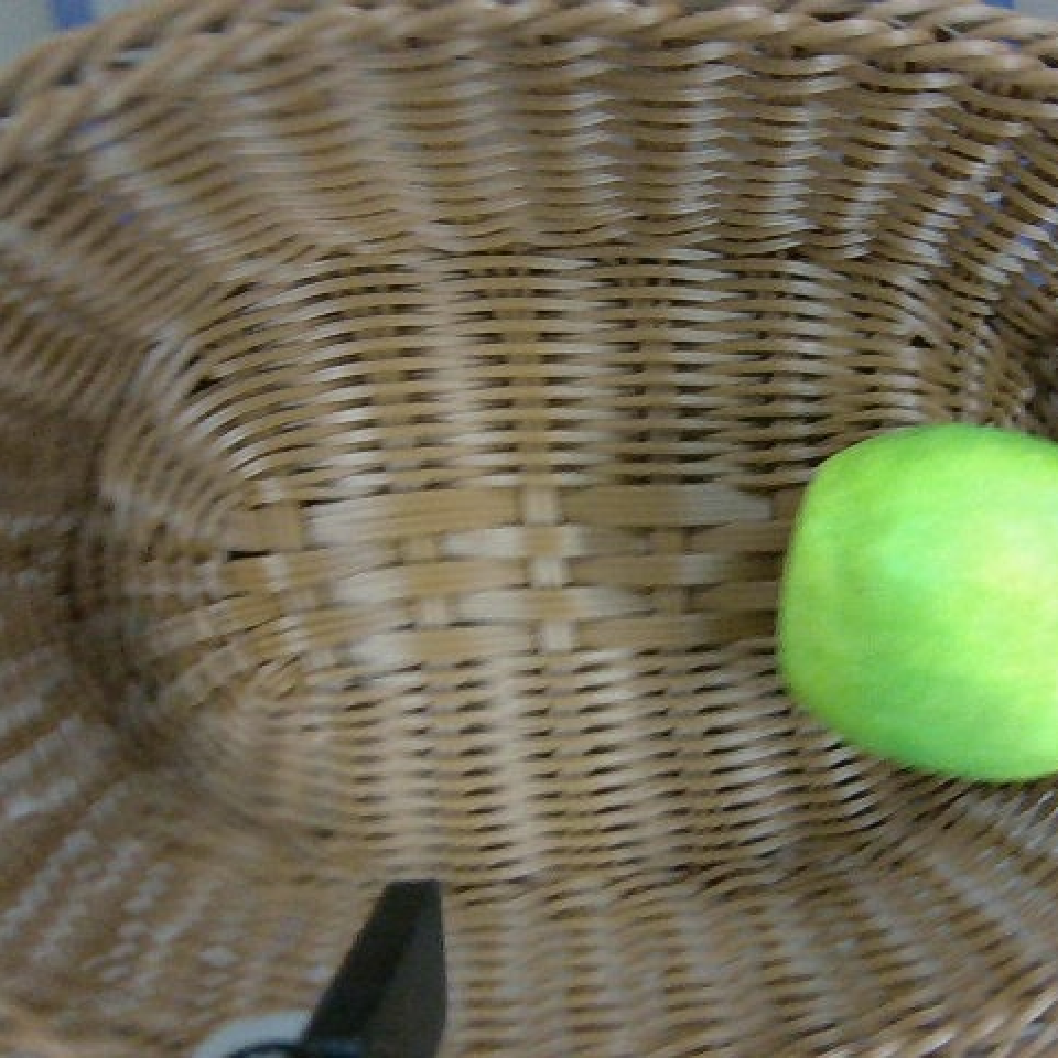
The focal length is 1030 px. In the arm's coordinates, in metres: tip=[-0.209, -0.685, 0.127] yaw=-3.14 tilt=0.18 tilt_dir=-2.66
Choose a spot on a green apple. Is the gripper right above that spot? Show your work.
Green apple: pixel (955, 578)
Where the gripper would land: (649, 734)
Error right in the image ≈ 0.054 m
Error up in the image ≈ 0.046 m
Image right, in the arm's axes = (cos(yaw), sin(yaw)) = (cos(-3.14), sin(-3.14)) = (-1.000, -0.002)
Image up, in the arm's axes = (-sin(yaw), cos(yaw)) = (0.002, -1.000)
Move = error right × image right + error up × image up = 0.054 × (-1.000, -0.002) + 0.046 × (0.002, -1.000) = (-0.054, -0.046) m
Goal = tip + move = (-0.209, -0.685) + (-0.054, -0.046) = (-0.263, -0.731) m
Distance to move = √((-0.054)² + (-0.046)²) = 0.071 m
Lined up (within 0.02 m)? 0.071 ≥ 0.02, so no
